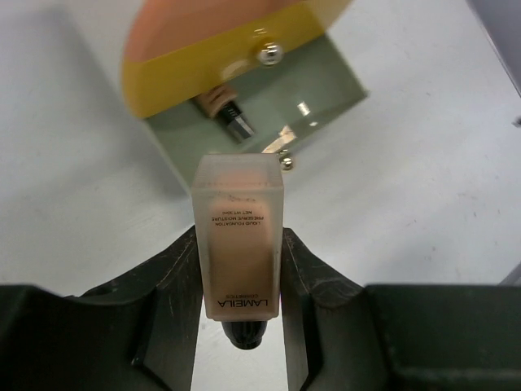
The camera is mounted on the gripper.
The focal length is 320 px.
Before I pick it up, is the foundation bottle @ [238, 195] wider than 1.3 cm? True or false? true
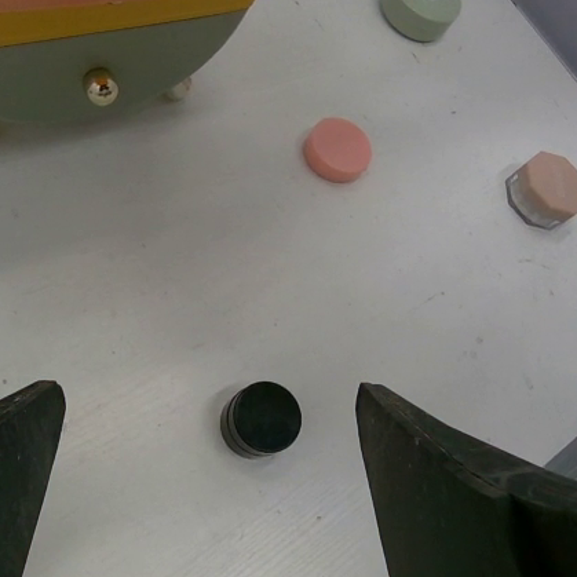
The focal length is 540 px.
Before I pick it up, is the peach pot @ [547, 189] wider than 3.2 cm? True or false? true
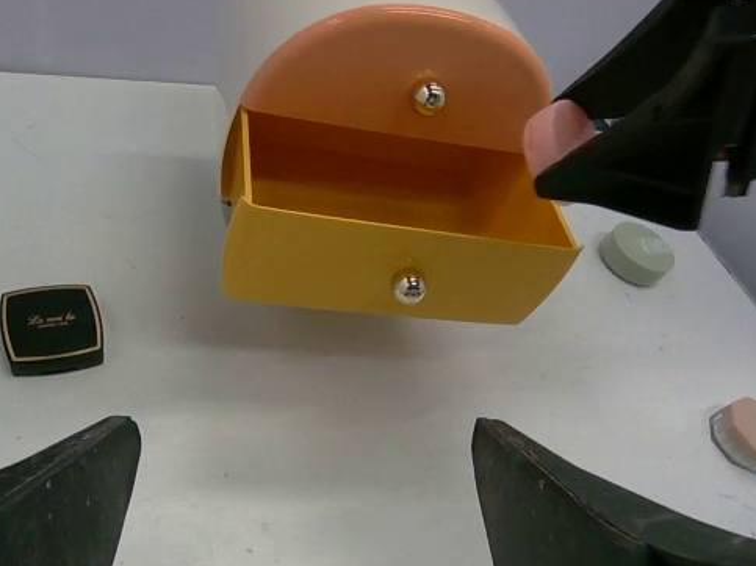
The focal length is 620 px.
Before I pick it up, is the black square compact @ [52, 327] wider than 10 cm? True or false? false
